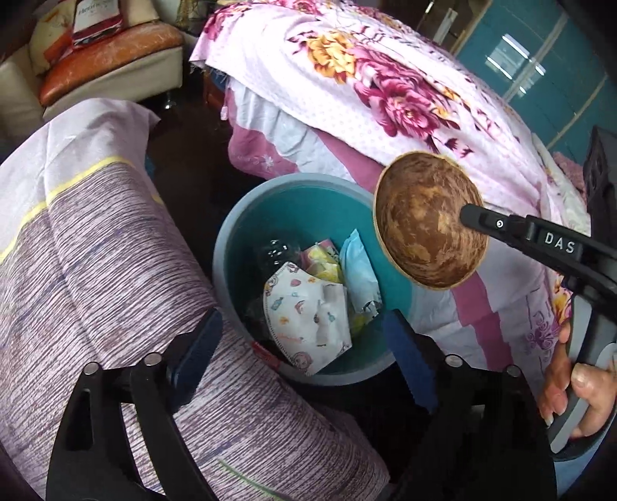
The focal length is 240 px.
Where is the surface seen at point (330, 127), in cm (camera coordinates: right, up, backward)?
(4.1, 18.2, -31.6)

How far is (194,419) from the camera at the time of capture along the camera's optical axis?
0.105 metres

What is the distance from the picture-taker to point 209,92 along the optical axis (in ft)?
2.146

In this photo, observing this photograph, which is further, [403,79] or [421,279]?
[403,79]

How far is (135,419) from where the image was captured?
9.2 cm

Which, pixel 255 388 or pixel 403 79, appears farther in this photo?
pixel 403 79

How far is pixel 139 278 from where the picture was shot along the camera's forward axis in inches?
5.15

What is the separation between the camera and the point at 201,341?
0.086 meters

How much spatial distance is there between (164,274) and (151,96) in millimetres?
1069

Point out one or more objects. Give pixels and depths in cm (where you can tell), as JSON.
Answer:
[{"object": "pale blue wrapper", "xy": [361, 270], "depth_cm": 32.2}, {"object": "shell", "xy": [427, 224], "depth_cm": 17.8}, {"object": "purple striped sheet", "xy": [96, 270]}, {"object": "teal trash bin", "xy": [247, 216], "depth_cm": 24.2}, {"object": "white printed face mask", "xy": [308, 316], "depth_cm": 22.9}]

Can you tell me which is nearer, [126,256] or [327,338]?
[126,256]

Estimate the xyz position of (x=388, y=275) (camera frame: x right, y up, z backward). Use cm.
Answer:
(11.7, -3.3, -30.9)

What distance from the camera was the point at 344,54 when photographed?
260 mm

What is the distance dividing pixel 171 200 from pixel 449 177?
852 millimetres

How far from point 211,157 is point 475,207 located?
0.942 m

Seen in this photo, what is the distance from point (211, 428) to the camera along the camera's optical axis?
10.5 cm

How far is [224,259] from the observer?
0.676 feet

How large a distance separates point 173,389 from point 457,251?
7.99 inches
